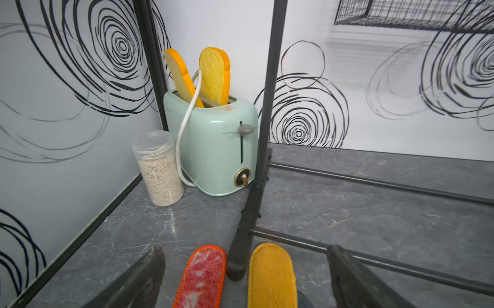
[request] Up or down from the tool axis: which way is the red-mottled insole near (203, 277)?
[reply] down
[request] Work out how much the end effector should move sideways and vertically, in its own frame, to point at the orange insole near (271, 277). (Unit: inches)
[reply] right: 1.4 inches / down: 6.1 inches
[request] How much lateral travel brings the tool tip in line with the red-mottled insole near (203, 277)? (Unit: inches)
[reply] left: 2.2 inches
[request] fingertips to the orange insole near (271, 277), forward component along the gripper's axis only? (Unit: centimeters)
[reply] 7.5 centimeters
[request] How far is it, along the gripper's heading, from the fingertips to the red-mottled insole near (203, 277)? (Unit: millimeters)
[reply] 76 millimeters
